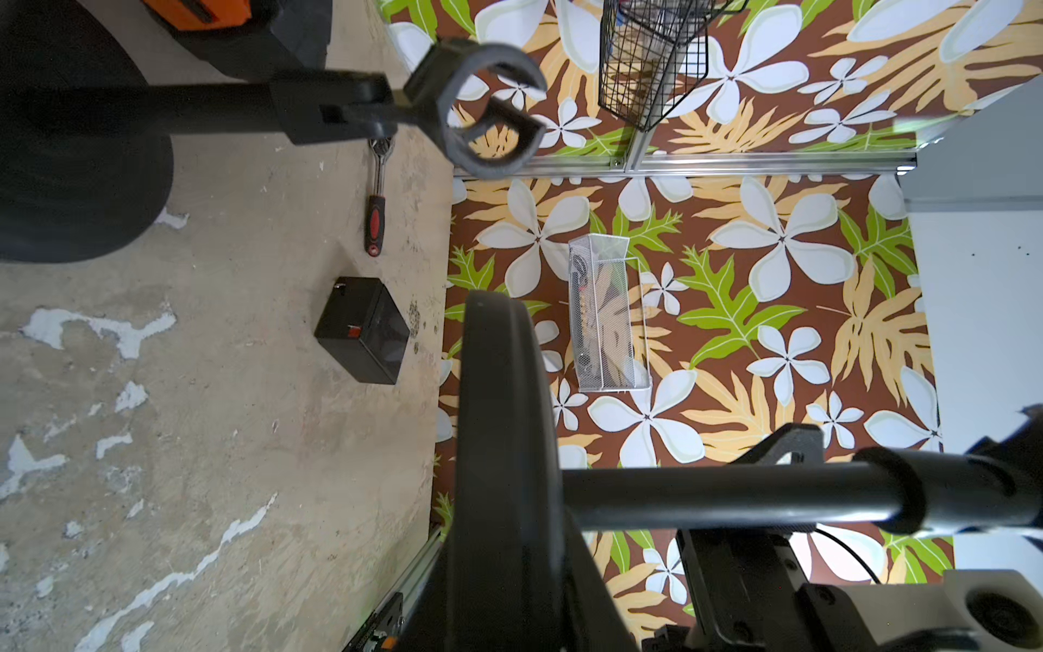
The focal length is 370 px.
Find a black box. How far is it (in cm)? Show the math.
Pixel: (364, 331)
Endpoints: (350, 373), (378, 279)
Size in the image = √((378 − 350)² + (373 − 279)²) = 98 px
Real size ≈ 10.0 cm
Depth = focal length × real size / size in the image = 370 × 10.0 / 98 = 37.8 cm
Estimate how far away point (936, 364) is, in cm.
68.6
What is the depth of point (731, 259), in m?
0.766
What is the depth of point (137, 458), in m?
0.201
